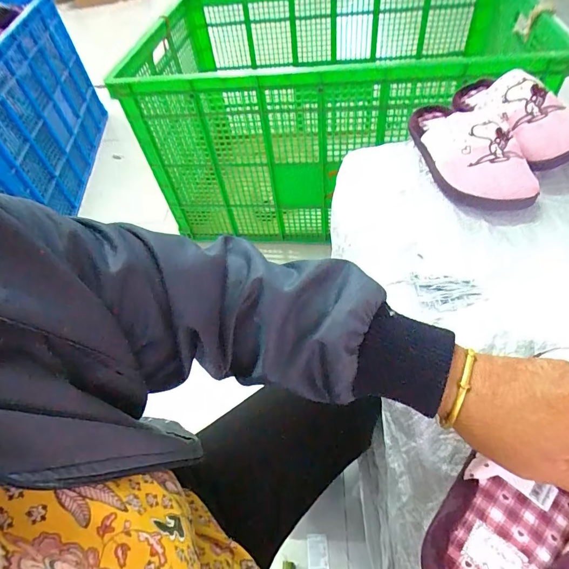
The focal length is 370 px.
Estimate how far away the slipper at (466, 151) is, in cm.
52.4
